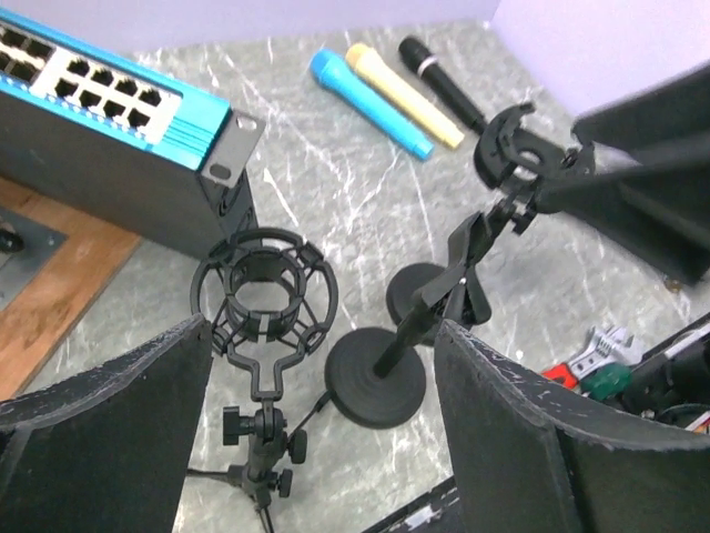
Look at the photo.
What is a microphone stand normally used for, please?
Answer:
Holding a microphone in place.
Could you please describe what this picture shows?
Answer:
A gripper's dark jaws reach over a grey marble-patterned surface holding a black shock mount on a stand, another black stand with a round base, three microphone-shaped objects, a box with rows of network ports, a piece of wood and some tools.
Farther one, the surface at (430,92) or the switch at (40,129)?
Answer:
The surface at (430,92) is deeper.
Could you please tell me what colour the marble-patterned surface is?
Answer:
The marble-patterned surface is grey with white veins.
Under 42 cm from the camera, the surface at (300,167)? Return a boolean.
Answer:
false
If I'm looking through this camera, how far away is the surface at (24,261)?
Answer:
I'd say 46.8 cm.
Depth order question: does the surface at (119,342) come after the surface at (688,232) going away from the camera? Return a boolean.
Answer:
true
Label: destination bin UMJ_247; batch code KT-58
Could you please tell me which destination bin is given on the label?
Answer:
Bin UMJ_247.
